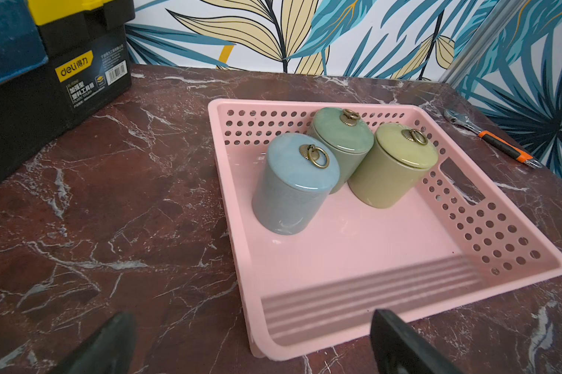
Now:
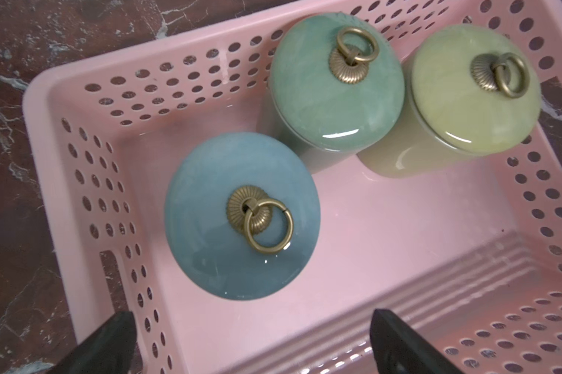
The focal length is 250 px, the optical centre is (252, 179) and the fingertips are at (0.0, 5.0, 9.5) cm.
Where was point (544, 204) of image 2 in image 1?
[469, 228]
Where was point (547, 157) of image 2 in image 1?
[459, 197]
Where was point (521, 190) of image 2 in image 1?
[455, 224]
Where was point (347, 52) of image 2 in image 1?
[347, 114]
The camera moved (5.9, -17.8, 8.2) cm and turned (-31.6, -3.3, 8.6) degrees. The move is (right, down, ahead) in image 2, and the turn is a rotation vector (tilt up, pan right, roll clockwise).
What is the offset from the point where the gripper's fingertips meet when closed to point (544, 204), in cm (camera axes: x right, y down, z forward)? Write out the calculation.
Same point in image 1: (469, 228)
Lens distortion: small
Without the rotation = (469, 228) rotated by (31.6, 3.3, -8.6) degrees = (511, 44)
Shift in y = 44 - 204 = -160 px
Pixels from centre = 44 - 179 = -135 px
Depth = (focal length * move down - pixels from centre * move ahead) / shift = (250 * (-17.8) - (-135) * 8.2) / (-160) = (-4450 - (-1107)) / (-160) = -3343 / (-160) = 20.9 cm
Right of the camera ≈ 24.6 cm
Down from the camera ≈ 2.0 cm
From the fingertips = (right, down, depth) - fingertips = (24.6, 2.0, 20.9) - (0.0, 5.0, 9.5) = (24.6, -3.0, 11.4) cm
Between the fingers? no
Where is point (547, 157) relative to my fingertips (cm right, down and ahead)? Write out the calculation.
Same point in image 1: (459, 197)
Lens distortion: small
Without the rotation = (459, 197) rotated by (31.6, 3.3, -8.6) degrees = (512, 3)
Shift in y = 3 - 157 = -154 px
Pixels from centre = 3 - 179 = -176 px
Depth = (focal length * move down - pixels from centre * move ahead) / shift = (250 * (-17.8) - (-176) * 8.2) / (-154) = (-4450 - (-1443.2)) / (-154) = -3006.8 / (-154) = 19.5 cm
Right of the camera = (x - centre x) * depth / focal length = (547 - 252) * 19.5 / 250 = 23.0 cm
Down from the camera = (y - centre y) * depth / focal length = (157 - 179) * 19.5 / 250 = -1.7 cm
From the fingertips = (right, down, depth) - fingertips = (23.0, -1.7, 19.5) - (0.0, 5.0, 9.5) = (23.0, -6.7, 10.0) cm
Between the fingers? no
